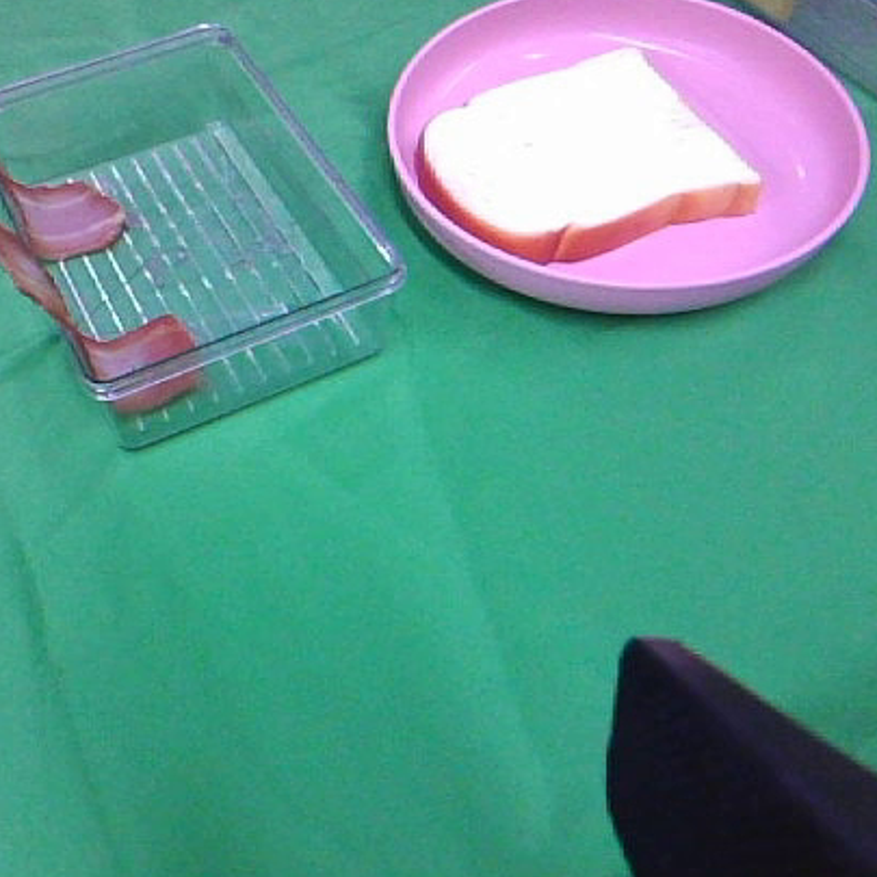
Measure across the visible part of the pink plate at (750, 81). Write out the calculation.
True size ≈ 20.8 cm
Opposite edges: (390, 149), (867, 149)
Size in pixels = 867 - 390 = 477 px
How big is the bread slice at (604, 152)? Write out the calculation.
True size ≈ 12.9 cm
Opposite edges: (432, 200), (704, 125)
Size in pixels = √((704 - 432)² + (200 - 125)²) = 282 px
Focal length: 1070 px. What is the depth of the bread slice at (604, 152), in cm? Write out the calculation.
Depth = focal length × true size / size in pixels = 1070 × 12.9 / 282 = 48.9 cm
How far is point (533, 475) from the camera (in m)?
0.413
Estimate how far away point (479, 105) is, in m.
0.503
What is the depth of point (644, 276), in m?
0.466
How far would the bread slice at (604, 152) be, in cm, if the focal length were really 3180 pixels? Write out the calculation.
Depth = focal length × true size / size in pixels = 3180 × 12.9 / 282 = 145.5 cm
